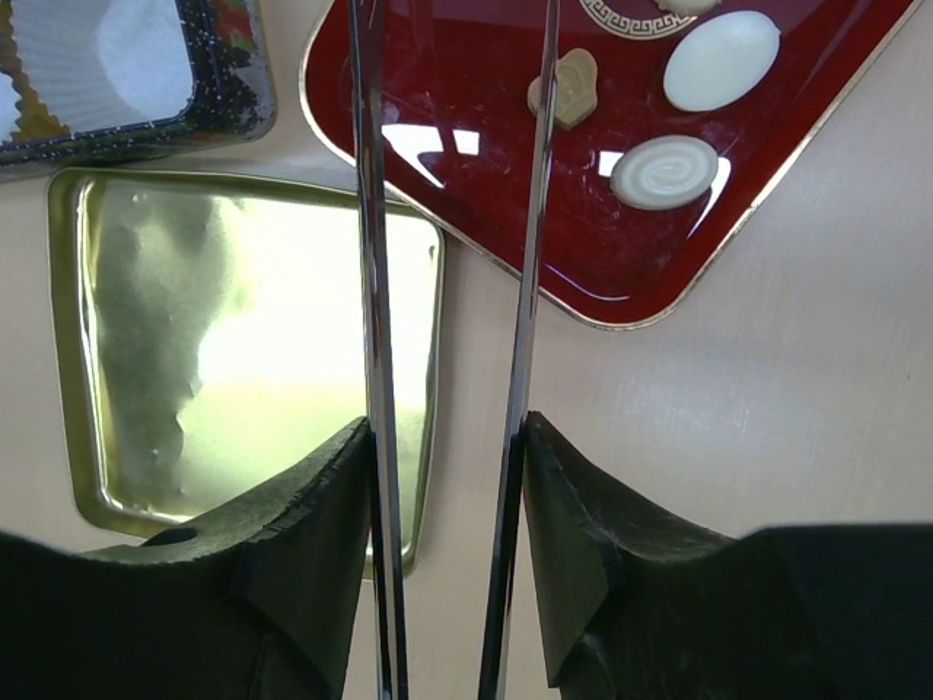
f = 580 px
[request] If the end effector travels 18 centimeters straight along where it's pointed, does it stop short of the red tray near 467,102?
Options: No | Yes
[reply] No
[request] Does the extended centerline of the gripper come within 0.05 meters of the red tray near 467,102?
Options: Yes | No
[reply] Yes
